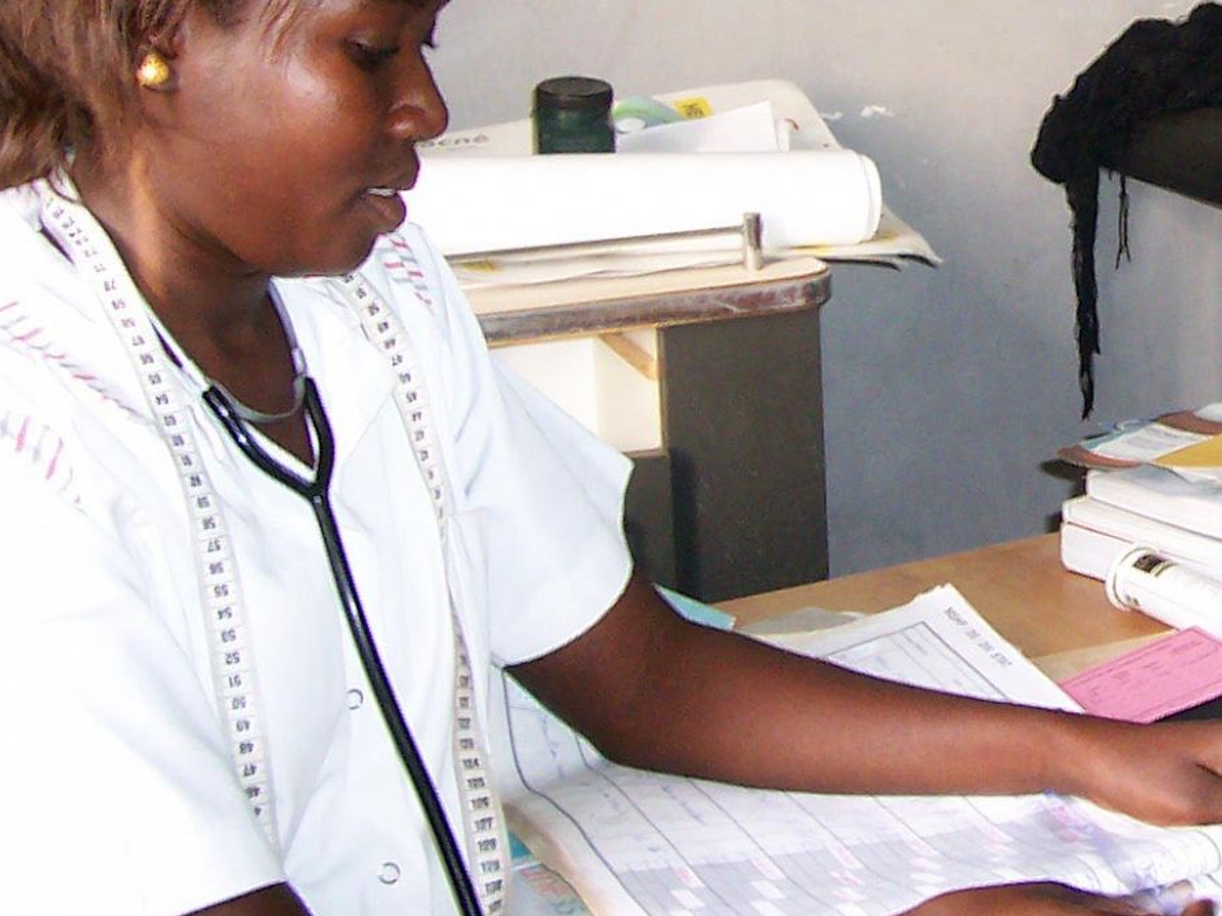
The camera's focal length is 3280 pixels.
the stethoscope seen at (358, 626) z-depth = 175.4 centimetres
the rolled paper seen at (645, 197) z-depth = 257.1 centimetres
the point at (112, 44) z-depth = 165.0 centimetres
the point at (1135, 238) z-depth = 380.7 centimetres
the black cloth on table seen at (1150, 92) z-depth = 356.5 centimetres
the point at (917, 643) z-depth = 205.4 centimetres
